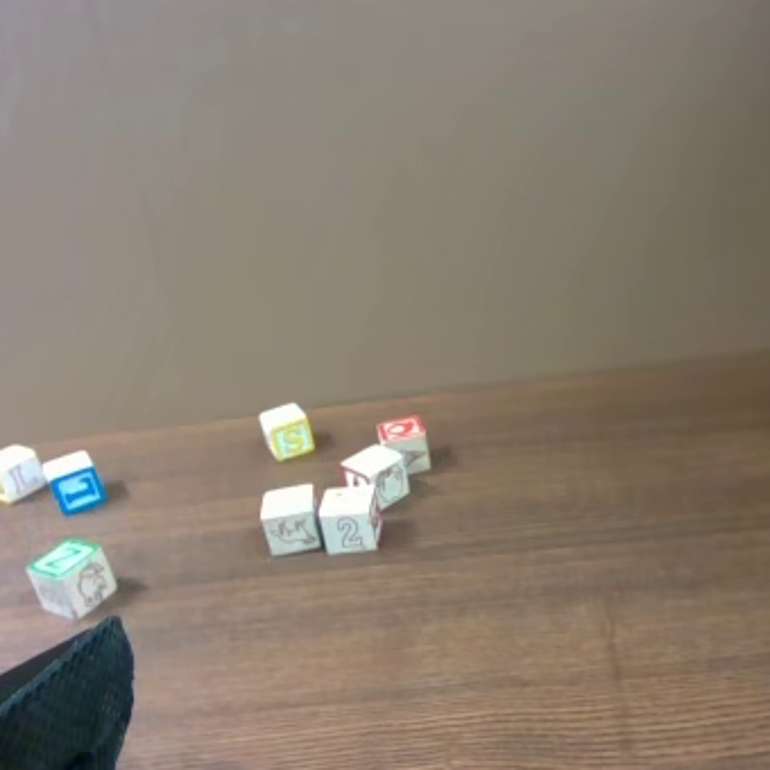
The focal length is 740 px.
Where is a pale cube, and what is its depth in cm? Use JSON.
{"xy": [291, 503], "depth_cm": 44.4}
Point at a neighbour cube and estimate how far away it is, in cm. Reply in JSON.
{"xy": [73, 578], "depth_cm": 40.7}
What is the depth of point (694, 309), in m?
0.634
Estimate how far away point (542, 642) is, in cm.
36.0
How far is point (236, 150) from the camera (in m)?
0.555
